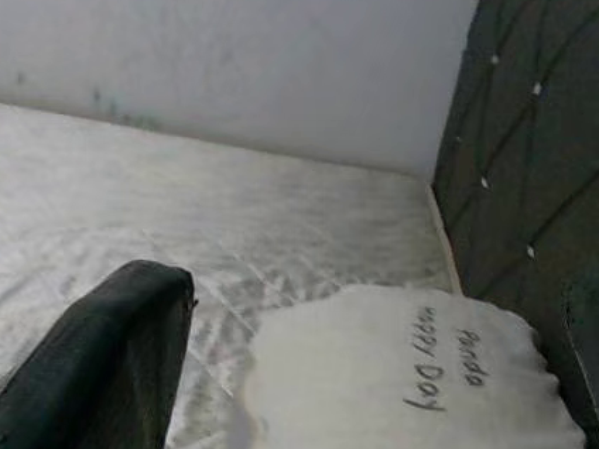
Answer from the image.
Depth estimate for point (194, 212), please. Around 105.5 cm.
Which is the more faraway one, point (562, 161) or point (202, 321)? Point (202, 321).
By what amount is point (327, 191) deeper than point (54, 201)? Around 20.2 cm.
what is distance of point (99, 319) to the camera Around 7.4 cm.
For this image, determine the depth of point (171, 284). Around 9.3 cm.
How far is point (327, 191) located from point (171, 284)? Around 113.5 cm.
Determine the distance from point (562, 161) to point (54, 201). Around 81.8 cm.
